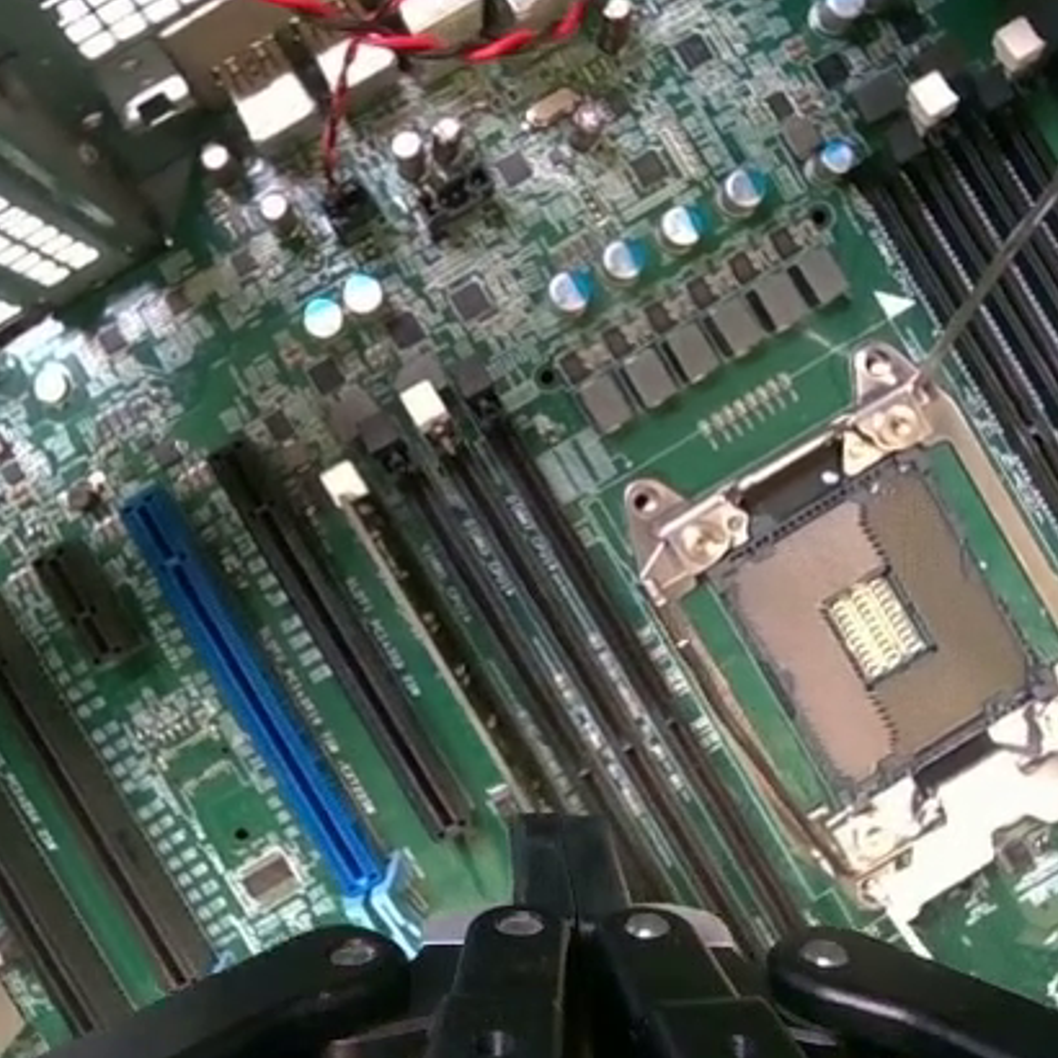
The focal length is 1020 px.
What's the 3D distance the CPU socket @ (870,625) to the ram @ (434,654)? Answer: 91 mm.
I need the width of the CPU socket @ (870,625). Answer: 77 mm.
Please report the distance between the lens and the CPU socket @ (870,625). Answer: 211 mm.
